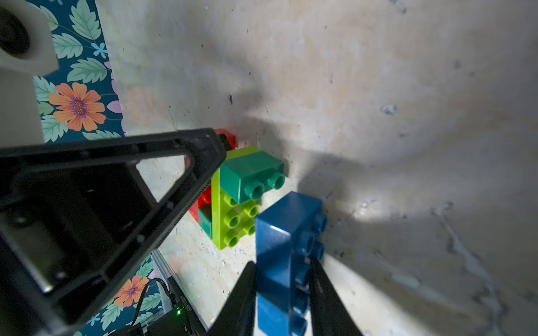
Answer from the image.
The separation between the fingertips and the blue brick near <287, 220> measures 0.03 m.
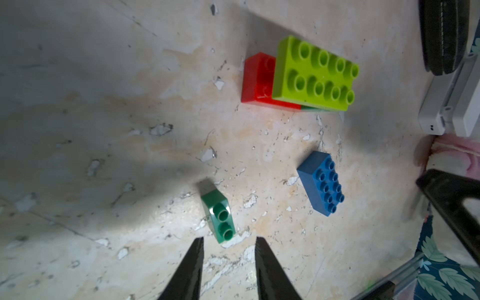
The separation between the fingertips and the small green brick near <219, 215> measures 0.03 m.
